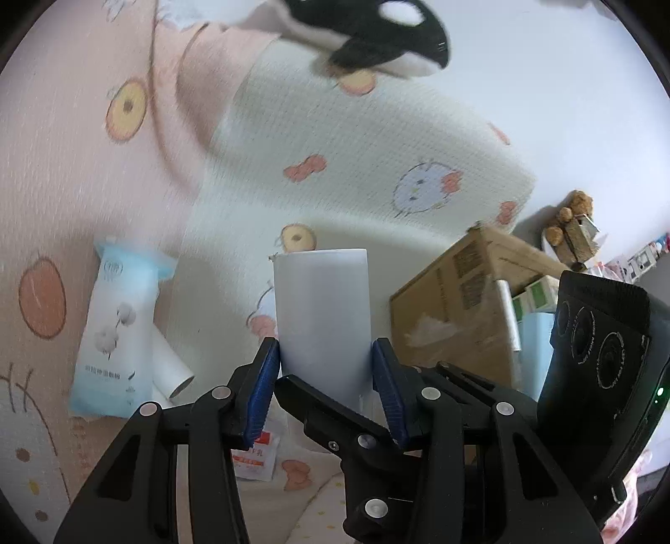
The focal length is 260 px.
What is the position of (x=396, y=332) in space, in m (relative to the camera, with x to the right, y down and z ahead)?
(0.089, 0.076, 0.343)

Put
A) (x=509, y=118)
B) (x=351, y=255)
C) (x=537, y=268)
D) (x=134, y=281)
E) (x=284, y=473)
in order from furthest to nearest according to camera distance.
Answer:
(x=509, y=118), (x=537, y=268), (x=284, y=473), (x=134, y=281), (x=351, y=255)

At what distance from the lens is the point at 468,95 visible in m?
0.302

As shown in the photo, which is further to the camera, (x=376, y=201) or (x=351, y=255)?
(x=376, y=201)

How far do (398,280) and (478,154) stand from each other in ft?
0.780

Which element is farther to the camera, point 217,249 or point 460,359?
point 217,249

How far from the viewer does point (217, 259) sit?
0.319 metres

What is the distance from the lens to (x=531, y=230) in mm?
722

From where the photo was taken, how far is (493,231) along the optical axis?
230 mm

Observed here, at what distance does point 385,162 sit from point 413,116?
8.1cm

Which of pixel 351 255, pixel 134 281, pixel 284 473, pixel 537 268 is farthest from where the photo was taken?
pixel 537 268

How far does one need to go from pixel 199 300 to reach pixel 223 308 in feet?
0.106

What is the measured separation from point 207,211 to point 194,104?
15.7 cm

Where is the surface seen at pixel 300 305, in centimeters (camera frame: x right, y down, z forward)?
(-1.3, 1.2, 11.0)

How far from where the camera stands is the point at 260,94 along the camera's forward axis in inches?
8.63

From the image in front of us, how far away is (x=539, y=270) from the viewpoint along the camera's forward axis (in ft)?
0.967

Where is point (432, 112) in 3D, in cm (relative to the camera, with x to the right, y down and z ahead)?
(12.8, -20.9, 26.0)

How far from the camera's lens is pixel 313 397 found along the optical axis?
0.095 meters

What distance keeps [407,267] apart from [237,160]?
309mm

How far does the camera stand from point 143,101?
0.573 feet

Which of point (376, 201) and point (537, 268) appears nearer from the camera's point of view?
point (537, 268)

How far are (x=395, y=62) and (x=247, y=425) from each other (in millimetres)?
318

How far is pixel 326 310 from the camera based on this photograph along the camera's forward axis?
109 mm
